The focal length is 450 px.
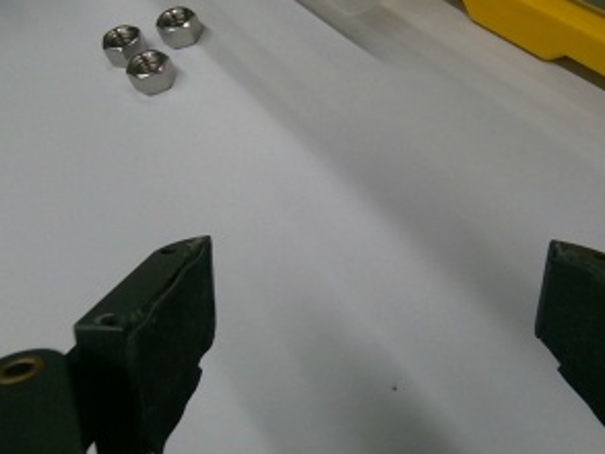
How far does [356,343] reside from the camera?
155 mm

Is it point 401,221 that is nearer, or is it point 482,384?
point 482,384

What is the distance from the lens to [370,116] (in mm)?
210

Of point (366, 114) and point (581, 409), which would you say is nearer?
point (581, 409)

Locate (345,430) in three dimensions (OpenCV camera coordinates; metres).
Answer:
(0.014, 0.065, 0.142)

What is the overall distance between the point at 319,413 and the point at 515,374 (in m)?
0.065

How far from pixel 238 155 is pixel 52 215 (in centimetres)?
8.8

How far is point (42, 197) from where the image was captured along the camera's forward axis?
0.217 m

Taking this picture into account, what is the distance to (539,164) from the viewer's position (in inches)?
7.11

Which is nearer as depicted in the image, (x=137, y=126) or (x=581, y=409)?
(x=581, y=409)

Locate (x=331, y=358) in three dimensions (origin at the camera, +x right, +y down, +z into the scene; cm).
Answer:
(1.0, 4.5, 15.4)

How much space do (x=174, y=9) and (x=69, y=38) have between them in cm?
7.5

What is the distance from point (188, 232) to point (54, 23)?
0.200 m

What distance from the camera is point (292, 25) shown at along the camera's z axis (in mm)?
255

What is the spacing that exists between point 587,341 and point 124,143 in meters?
0.213

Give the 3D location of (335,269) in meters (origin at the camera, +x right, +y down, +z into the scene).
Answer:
(0.013, 0.016, 0.172)

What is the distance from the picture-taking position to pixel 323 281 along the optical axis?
0.170 m

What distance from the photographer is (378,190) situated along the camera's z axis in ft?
0.613

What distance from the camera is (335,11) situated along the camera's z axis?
0.256 m

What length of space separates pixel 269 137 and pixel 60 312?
0.376 feet

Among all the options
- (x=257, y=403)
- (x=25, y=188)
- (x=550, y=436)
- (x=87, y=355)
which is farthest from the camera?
(x=25, y=188)

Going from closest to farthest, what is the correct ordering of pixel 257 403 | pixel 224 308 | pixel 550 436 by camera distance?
pixel 550 436 → pixel 257 403 → pixel 224 308

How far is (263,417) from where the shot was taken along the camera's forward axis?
0.148 metres
